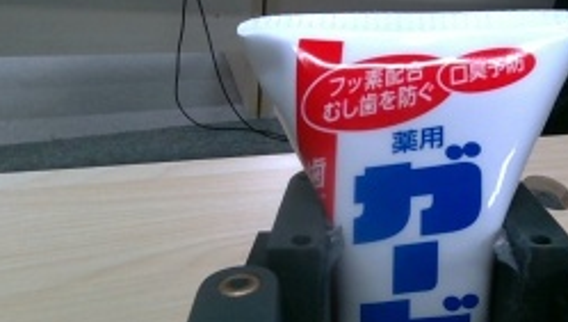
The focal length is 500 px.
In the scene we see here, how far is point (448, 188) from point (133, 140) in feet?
4.911

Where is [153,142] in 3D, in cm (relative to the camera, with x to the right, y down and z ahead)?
(-36.9, -5.1, 150.2)

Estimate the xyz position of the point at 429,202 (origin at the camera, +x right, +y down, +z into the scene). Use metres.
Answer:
(0.024, 0.007, 0.078)

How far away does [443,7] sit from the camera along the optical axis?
1.463 meters

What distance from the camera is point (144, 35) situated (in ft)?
4.448

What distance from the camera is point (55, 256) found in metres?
0.343

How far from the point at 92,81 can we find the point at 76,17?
0.178 metres

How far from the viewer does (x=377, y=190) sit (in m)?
0.079

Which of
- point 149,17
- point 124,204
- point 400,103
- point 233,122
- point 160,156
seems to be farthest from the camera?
point 233,122

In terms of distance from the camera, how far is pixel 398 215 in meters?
0.079

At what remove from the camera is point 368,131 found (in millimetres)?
77

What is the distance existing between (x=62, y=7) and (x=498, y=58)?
137.1cm

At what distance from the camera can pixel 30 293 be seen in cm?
32.0

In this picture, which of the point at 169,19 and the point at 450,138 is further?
the point at 169,19

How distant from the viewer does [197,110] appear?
4.997ft

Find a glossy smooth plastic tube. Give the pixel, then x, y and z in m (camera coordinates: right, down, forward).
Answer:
(418, 231), at (0.022, 0.012, 0.079)

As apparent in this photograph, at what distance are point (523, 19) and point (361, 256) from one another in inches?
1.84

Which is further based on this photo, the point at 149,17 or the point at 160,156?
the point at 160,156
